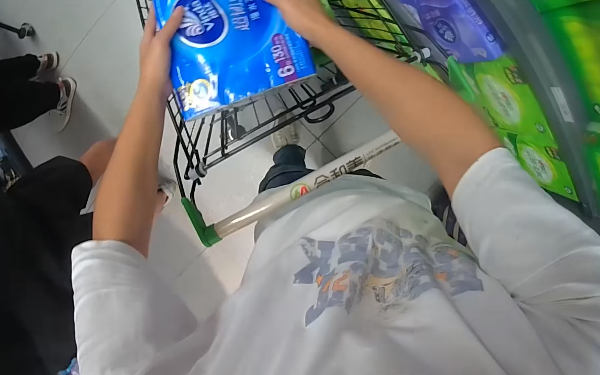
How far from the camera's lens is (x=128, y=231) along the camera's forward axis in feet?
1.051

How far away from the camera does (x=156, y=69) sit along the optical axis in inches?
13.75

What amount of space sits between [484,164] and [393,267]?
13.6cm

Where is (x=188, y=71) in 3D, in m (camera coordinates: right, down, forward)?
(-0.157, -0.155, 0.388)

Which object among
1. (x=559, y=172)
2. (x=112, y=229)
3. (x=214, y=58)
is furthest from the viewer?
(x=559, y=172)

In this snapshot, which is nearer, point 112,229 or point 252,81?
point 112,229

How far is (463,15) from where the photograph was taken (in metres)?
0.531

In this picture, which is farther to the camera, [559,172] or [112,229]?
[559,172]

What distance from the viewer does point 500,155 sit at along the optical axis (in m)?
0.226

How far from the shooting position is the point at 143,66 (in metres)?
0.353

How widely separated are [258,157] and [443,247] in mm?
1094

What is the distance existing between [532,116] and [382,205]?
576 mm

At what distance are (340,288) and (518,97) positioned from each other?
703 millimetres

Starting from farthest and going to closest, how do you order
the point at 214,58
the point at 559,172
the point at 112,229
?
the point at 559,172, the point at 214,58, the point at 112,229

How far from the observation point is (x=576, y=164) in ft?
1.789

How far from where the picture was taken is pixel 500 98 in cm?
69.4

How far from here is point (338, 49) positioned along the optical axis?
0.337 m

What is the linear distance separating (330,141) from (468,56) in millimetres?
765

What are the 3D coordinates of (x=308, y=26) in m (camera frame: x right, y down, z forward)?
(0.008, -0.198, 0.348)

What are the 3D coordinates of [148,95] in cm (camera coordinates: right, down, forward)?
(-19.2, -10.9, 34.5)

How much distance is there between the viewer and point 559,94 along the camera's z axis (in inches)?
18.42

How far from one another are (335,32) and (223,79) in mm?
164
